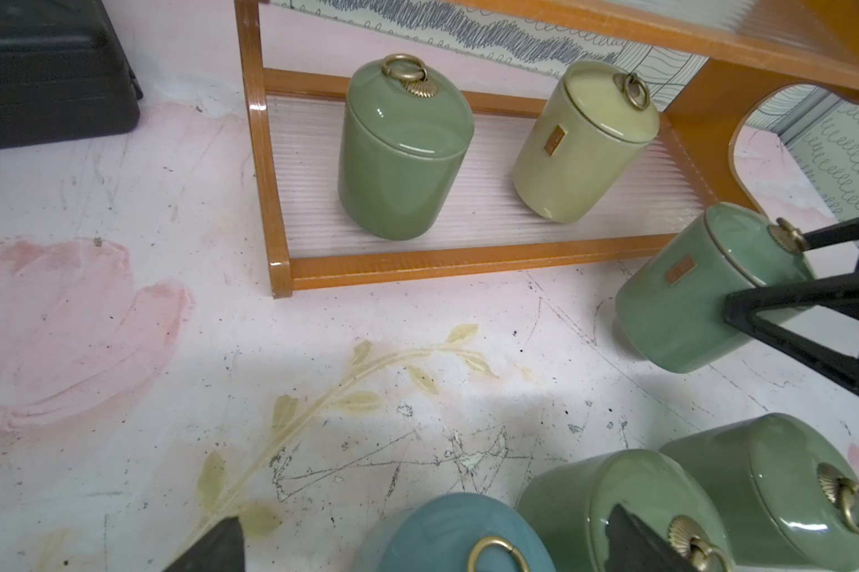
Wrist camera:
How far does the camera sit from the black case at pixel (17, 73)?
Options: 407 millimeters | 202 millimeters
202 millimeters
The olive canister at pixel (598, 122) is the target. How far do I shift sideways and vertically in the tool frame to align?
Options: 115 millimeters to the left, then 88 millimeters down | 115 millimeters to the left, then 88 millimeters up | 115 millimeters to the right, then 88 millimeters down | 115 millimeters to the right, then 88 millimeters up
115 millimeters to the right, then 88 millimeters up
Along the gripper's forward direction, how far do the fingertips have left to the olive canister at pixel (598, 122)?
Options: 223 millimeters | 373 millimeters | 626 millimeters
223 millimeters
